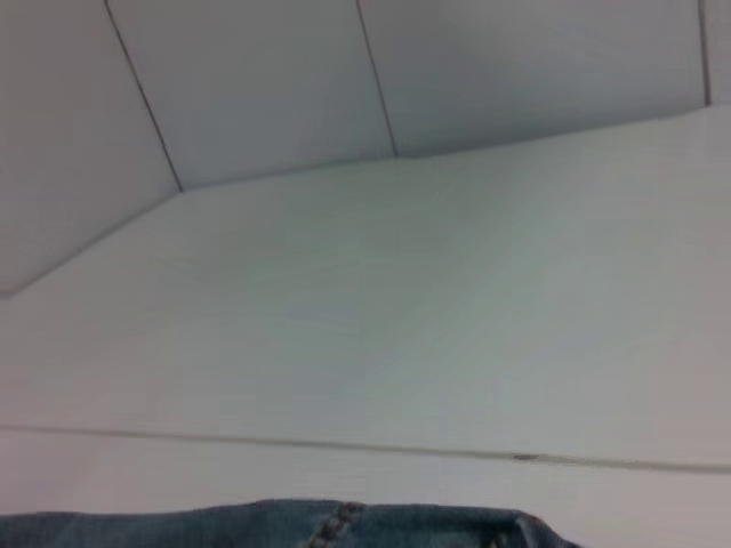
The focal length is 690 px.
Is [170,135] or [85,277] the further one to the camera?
[170,135]

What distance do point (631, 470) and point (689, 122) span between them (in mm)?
536

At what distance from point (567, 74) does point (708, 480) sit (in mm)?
576

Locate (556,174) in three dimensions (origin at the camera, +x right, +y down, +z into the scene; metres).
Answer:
(0.188, -0.104, 0.711)

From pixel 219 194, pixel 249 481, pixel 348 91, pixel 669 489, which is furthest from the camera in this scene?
pixel 219 194

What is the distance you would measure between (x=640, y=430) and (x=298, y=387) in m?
0.223

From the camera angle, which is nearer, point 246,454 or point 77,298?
point 246,454

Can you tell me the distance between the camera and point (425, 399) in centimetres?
41.7

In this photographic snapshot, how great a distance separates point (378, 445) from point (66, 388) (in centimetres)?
31.9

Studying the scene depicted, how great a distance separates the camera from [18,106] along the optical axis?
2.795 ft

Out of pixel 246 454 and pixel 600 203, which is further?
pixel 600 203

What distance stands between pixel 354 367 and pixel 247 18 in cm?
57.8

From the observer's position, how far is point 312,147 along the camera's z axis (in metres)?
0.944

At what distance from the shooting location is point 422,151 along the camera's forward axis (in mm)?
887

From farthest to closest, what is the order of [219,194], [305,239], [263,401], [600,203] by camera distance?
1. [219,194]
2. [305,239]
3. [600,203]
4. [263,401]

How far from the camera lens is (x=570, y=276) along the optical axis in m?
0.505

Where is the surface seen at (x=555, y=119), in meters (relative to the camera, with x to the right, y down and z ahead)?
(0.213, -0.182, 0.810)

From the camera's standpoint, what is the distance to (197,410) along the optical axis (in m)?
0.483

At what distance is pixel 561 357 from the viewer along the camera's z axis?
1.364 feet

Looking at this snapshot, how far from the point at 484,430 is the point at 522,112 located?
53.6cm

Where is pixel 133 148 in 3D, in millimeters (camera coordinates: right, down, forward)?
(-343, -181, 995)

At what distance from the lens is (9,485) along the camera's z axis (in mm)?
469

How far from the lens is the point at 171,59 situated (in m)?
0.947
